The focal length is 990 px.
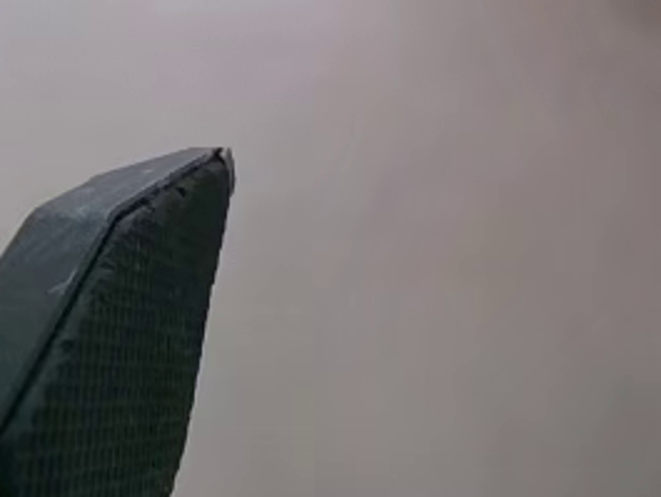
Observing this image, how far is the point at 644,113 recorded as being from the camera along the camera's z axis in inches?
6.18

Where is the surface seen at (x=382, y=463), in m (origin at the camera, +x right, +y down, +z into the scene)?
(0.007, 0.025, 0.118)

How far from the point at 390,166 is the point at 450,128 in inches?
0.51

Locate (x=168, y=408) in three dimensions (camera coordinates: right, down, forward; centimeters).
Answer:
(-1.3, 1.3, 8.8)

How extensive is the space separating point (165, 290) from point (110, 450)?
1.6cm

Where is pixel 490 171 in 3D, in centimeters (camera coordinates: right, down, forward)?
(2.5, -1.2, 15.1)

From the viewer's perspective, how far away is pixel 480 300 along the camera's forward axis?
0.134 metres

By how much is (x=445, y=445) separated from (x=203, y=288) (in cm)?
3.9

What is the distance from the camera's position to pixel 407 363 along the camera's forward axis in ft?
0.419

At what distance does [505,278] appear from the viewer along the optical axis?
0.449 ft

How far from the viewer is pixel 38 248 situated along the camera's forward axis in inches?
3.05

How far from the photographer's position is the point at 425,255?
140mm

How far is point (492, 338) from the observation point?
0.427 ft

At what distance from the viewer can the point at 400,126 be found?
15.8cm

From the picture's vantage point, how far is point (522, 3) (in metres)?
0.176
